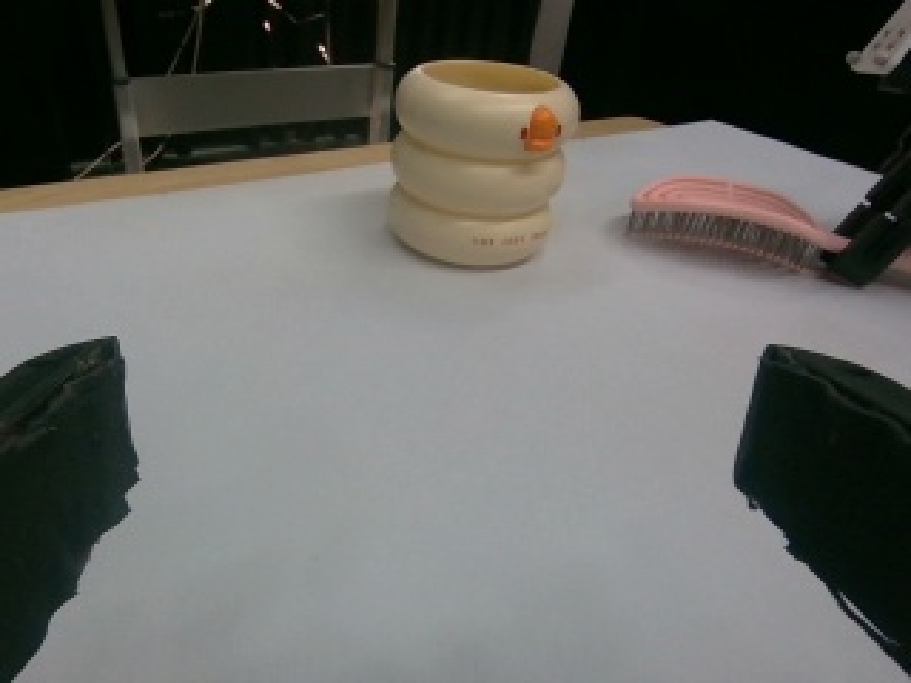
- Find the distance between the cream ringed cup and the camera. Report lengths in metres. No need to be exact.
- 0.33 m
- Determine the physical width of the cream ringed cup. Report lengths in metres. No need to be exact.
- 0.10 m
